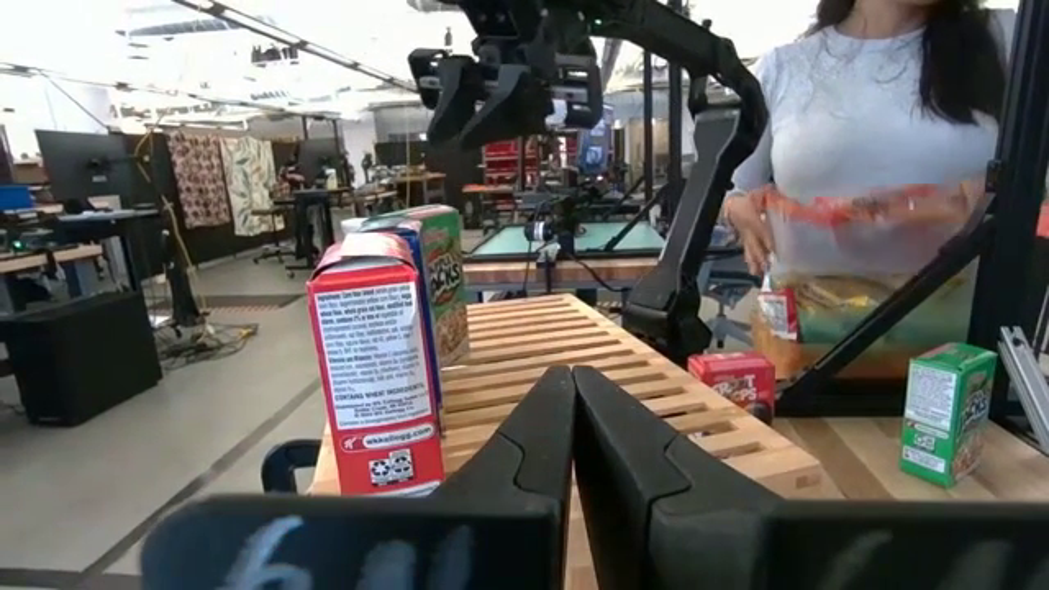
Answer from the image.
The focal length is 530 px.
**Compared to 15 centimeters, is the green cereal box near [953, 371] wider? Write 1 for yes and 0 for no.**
0

